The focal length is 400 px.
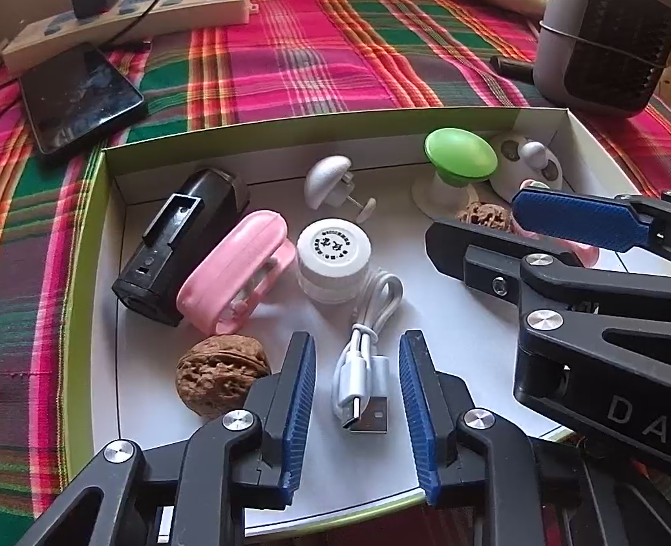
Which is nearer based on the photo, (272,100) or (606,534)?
(606,534)

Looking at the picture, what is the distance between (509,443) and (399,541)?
0.213 feet

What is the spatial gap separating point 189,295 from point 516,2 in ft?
1.52

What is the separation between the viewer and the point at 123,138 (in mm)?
196

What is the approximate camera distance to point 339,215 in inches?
6.82

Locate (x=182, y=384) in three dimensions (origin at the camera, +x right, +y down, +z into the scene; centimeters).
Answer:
(-4.5, 3.4, 10.9)

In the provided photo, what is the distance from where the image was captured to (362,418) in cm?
12.0

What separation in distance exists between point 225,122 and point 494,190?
0.15 m

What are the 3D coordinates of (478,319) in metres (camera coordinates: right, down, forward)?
(0.056, 0.019, 0.150)

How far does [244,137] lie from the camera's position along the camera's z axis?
15.8 centimetres

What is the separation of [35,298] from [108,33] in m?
0.26

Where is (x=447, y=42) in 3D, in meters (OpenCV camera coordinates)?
(0.098, -0.203, 0.299)

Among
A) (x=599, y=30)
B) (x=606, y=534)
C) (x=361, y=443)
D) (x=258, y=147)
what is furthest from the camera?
(x=599, y=30)

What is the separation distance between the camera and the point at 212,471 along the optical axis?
67mm

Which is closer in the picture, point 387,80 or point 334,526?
point 334,526

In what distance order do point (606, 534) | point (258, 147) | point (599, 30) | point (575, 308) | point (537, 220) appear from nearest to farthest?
1. point (606, 534)
2. point (575, 308)
3. point (537, 220)
4. point (258, 147)
5. point (599, 30)

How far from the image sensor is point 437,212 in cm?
17.7

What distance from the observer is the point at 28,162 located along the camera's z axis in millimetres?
186

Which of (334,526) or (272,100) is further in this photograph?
(272,100)

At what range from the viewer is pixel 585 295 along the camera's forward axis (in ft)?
0.24

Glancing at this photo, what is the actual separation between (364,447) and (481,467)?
0.198 feet

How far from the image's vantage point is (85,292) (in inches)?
4.48

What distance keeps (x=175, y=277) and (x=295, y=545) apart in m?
0.10
